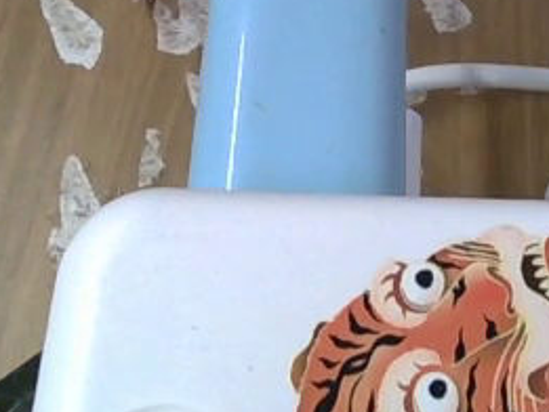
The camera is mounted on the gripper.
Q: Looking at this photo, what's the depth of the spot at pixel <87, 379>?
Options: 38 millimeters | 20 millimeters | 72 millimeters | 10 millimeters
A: 72 millimeters
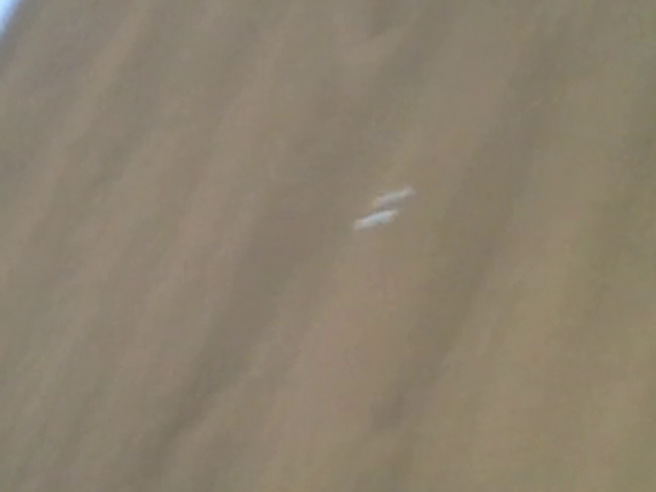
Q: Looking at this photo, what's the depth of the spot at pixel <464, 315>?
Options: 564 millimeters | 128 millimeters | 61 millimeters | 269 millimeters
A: 269 millimeters
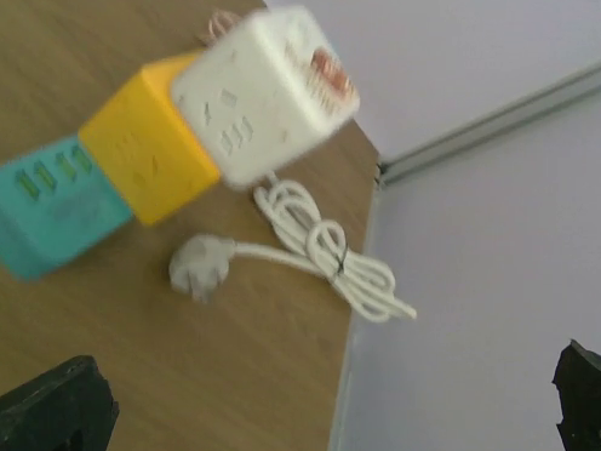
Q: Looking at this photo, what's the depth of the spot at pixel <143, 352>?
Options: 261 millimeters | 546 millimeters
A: 261 millimeters
